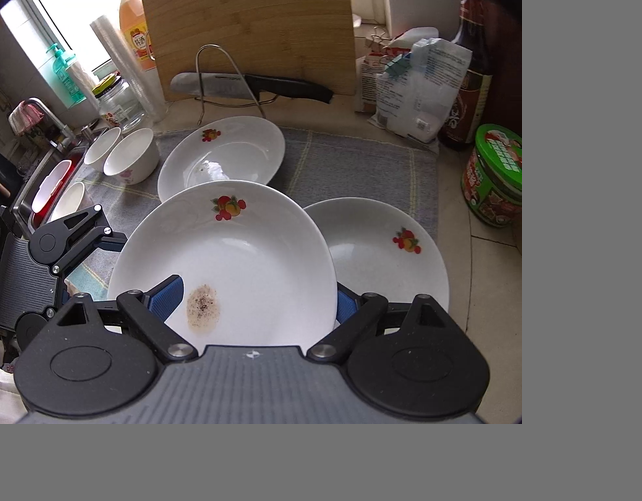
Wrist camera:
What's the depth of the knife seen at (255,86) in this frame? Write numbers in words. Twelve inches.
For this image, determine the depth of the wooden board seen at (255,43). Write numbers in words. Eleven inches.
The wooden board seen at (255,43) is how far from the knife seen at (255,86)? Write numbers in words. Three inches.
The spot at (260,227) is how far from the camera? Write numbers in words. Six inches.
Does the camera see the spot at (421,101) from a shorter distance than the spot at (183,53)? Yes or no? Yes.
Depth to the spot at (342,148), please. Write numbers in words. Twelve inches.
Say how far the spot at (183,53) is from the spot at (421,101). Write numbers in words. Fifteen inches.
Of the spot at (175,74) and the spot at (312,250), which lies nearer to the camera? The spot at (312,250).
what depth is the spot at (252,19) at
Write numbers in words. Ten inches.
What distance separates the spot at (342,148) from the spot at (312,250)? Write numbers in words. Nine inches.
